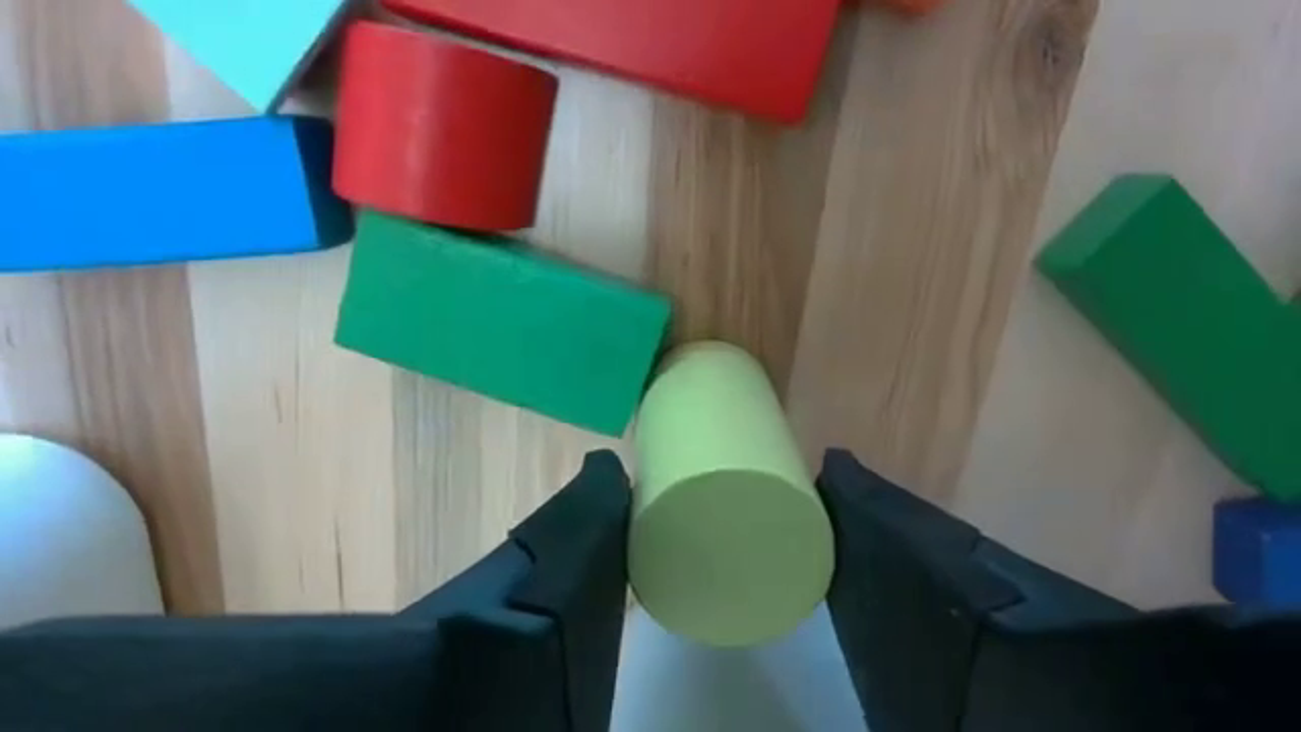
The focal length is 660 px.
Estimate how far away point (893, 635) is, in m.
0.07
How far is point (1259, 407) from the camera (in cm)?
13.1
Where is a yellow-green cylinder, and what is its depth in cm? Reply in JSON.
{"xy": [726, 521], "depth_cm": 8.5}
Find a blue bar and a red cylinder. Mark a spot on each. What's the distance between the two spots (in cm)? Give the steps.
Blue bar: pixel (155, 192), depth ≈ 11.9 cm
Red cylinder: pixel (442, 125), depth ≈ 11.1 cm
Offset in the image plane ≈ 5.6 cm
Depth offset = 11.9 − 11.1 = 0.8 cm
Straight-line distance = √(offset in the image plane² + depth offset²) = √(5.6² + 0.8²) = 5.7 cm
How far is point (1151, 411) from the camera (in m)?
0.14
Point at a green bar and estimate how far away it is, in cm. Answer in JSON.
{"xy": [499, 324], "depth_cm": 12.5}
